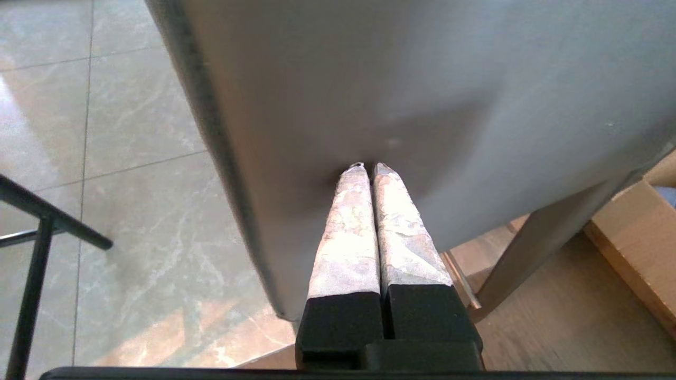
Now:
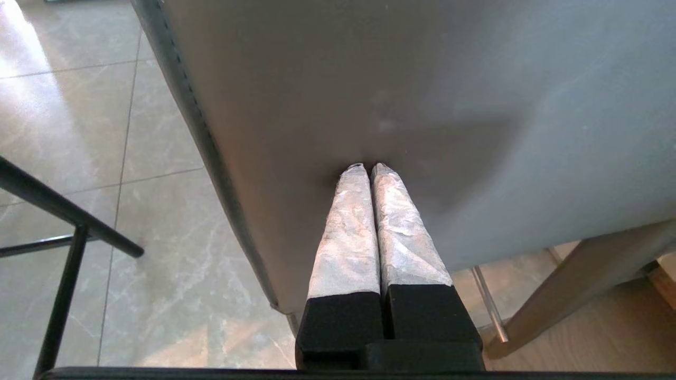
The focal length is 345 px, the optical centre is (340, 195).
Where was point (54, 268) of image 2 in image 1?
[18, 266]
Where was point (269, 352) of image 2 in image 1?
[244, 326]
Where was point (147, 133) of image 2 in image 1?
[107, 129]
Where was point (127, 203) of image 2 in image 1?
[91, 198]
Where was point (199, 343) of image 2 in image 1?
[175, 324]
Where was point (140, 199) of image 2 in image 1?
[105, 194]
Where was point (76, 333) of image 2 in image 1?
[48, 327]
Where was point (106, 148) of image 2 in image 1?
[65, 146]
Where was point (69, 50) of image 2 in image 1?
[14, 48]
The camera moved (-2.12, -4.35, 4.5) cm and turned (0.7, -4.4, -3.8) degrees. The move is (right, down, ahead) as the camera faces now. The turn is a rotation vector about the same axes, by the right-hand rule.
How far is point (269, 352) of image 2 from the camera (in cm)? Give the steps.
In image 1: (244, 326)
Lens distortion: small
Without the rotation = (244, 326) rotated by (-0.7, 4.4, 3.8) degrees = (263, 323)
Disparity in y = 323 - 352 = -29 px
Pixels from centre = 323 - 195 = 128 px
Depth = (focal length * move down - pixels from centre * move ahead) / disparity = (345 * (-4.35) - 128 * 4.5) / (-29) = (-1500.75 - 576) / (-29) = -2076.75 / (-29) = 71.6 cm
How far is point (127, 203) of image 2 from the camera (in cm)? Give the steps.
In image 1: (91, 198)
Lens distortion: small
Without the rotation = (91, 198) rotated by (-0.7, 4.4, 3.8) degrees = (129, 187)
Disparity in y = 187 - 203 = -16 px
Pixels from centre = 187 - 195 = -8 px
Depth = (focal length * move down - pixels from centre * move ahead) / disparity = (345 * (-4.35) - (-8) * 4.5) / (-16) = (-1500.75 - (-36)) / (-16) = -1464.75 / (-16) = 91.5 cm
